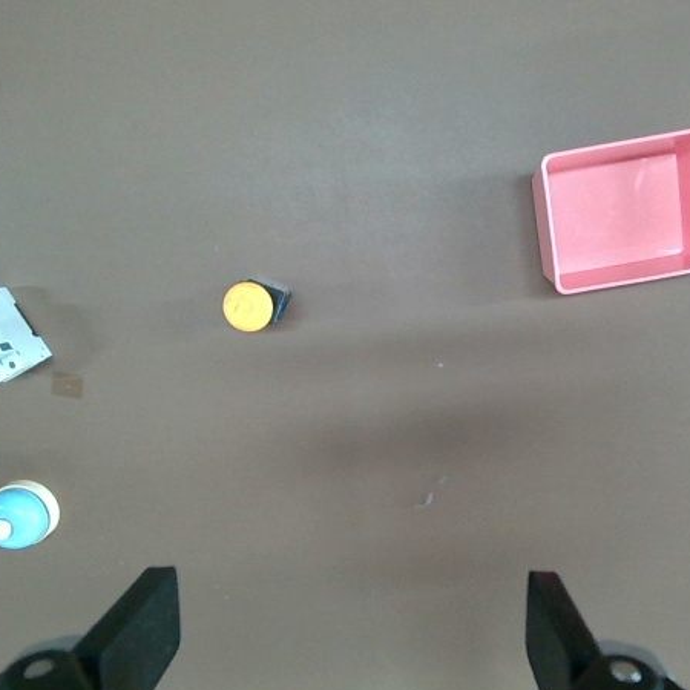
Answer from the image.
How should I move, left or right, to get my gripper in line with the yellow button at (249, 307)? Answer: left
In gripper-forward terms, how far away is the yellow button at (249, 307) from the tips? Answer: 31.3cm
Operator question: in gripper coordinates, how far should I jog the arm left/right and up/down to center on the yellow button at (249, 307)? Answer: left 10.3cm, up 7.4cm
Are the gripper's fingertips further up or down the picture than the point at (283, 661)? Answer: up
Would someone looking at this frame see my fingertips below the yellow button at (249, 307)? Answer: yes
